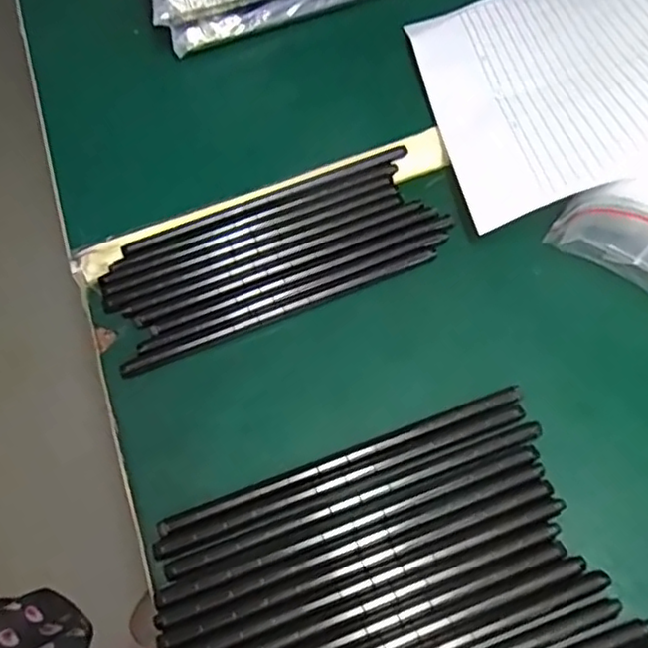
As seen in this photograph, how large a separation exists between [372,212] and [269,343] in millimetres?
99

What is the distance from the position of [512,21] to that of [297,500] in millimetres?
346

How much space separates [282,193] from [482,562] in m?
0.220

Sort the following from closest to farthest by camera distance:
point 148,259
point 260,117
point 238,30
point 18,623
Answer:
1. point 18,623
2. point 148,259
3. point 238,30
4. point 260,117

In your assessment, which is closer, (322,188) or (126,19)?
(322,188)

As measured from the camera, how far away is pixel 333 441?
0.304m

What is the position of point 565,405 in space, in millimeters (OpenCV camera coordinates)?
(113, 39, 321)

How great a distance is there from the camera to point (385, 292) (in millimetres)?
349

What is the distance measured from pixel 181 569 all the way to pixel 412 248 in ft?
0.652

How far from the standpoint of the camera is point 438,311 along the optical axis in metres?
0.340

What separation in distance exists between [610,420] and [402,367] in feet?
0.332

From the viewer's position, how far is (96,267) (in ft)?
1.228

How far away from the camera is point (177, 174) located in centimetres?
53.5

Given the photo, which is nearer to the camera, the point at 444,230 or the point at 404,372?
the point at 404,372

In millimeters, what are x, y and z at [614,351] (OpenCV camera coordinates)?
(145, 14, 342)

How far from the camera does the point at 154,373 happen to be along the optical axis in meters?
0.333

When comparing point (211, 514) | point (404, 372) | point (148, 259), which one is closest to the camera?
point (211, 514)

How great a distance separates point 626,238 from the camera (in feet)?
1.135

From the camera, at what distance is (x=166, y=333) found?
1.115 feet

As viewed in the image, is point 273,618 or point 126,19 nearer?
point 273,618

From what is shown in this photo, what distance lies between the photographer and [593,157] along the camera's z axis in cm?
36.2

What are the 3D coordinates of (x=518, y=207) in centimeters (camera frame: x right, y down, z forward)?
(10.0, -6.1, 35.0)

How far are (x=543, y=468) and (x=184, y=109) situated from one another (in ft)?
1.220
